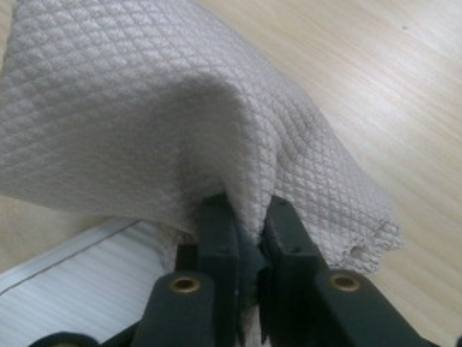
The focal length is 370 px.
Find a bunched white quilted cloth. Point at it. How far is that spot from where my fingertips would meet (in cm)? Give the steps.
Where the fingertips would meet: pixel (238, 221), depth ≈ 11.2 cm
Bunched white quilted cloth: pixel (138, 122), depth ≈ 8.5 cm
Ahead = object depth - fingertip depth = 8.5 - 11.2 = -2.7 cm
Right of the fingertips ≈ -2.5 cm
Down from the fingertips ≈ -2.4 cm
Straight-line distance = √(ahead² + right² + down²) = √((-2.7)² + (-2.5)² + (-2.4)²) = 4.4 cm
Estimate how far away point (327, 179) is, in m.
0.106
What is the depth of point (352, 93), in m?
0.201
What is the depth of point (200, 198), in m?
0.102
